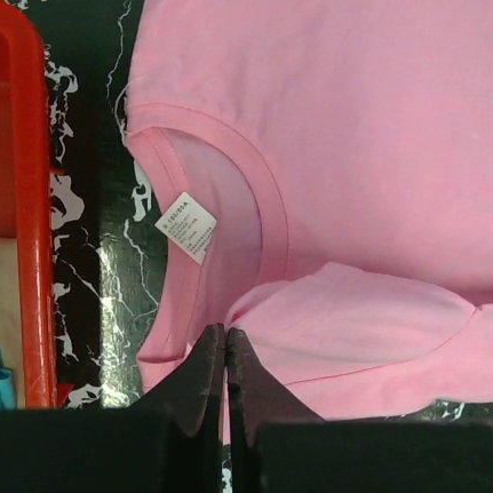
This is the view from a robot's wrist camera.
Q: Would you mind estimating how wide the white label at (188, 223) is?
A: 3.6cm
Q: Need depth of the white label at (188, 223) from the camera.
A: 30.6cm
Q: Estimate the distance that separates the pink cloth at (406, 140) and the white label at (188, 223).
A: 16.5cm
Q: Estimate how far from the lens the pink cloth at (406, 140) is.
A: 31.3cm
